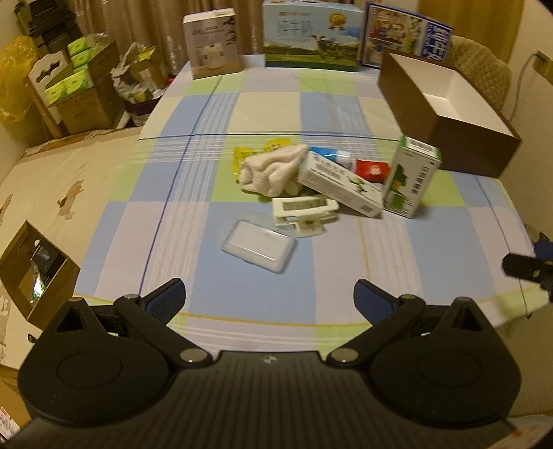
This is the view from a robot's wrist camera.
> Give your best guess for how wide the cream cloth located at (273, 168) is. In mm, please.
Somewhere near 60 mm.
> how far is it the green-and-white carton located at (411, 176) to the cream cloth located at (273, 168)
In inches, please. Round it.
Roughly 7 in in a straight line.
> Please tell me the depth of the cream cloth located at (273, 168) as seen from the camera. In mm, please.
338 mm from the camera.
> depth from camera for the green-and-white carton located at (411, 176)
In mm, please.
I'd say 299 mm.
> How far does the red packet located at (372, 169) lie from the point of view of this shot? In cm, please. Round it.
That's 39 cm.
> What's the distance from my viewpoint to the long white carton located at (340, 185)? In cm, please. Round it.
32 cm from the camera.
